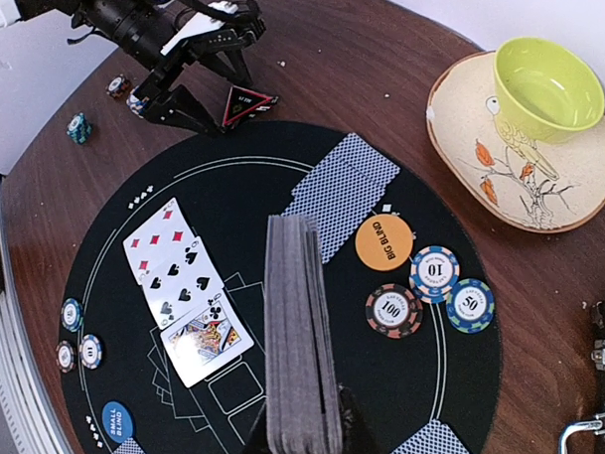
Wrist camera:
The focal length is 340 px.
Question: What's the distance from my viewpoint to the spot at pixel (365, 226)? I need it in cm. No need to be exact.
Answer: 28

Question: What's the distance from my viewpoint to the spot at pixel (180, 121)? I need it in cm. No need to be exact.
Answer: 32

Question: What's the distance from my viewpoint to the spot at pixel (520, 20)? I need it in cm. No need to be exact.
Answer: 25

